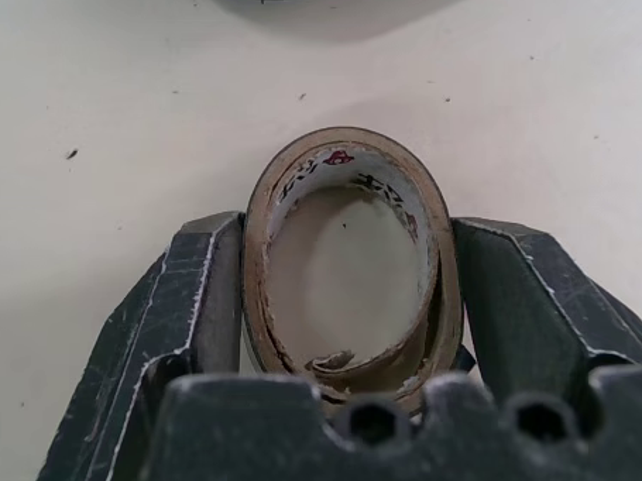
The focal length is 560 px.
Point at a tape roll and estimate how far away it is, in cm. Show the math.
Position in the image: (337, 155)
Opposite edges: (243, 270), (456, 270)
Apparent span = 456 - 243 = 213 px
Physical span: about 3.9 cm
Depth = focal length * physical span / apparent span = 560 * 3.9 / 213 = 10.3 cm
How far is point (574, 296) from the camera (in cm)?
6.9
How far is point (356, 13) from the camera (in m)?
0.144
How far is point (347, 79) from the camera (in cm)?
13.6
